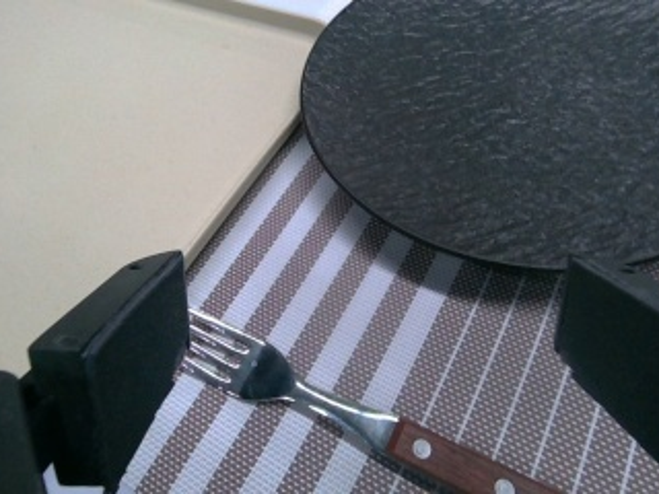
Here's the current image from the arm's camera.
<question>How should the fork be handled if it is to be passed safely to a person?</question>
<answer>The fork should be passed with its handle towards the person and its tines pointing away from them.</answer>
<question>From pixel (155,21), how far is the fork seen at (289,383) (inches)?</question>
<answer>10.5</answer>
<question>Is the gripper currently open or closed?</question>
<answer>The gripper is open, with its two jaws well apart.</answer>
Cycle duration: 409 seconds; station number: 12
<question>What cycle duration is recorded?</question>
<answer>The recorded cycle duration is 409 seconds.</answer>
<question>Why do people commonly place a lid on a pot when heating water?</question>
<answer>A lid keeps heat and steam inside, so the water boils sooner.</answer>
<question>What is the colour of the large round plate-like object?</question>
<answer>Black or very dark grey.</answer>
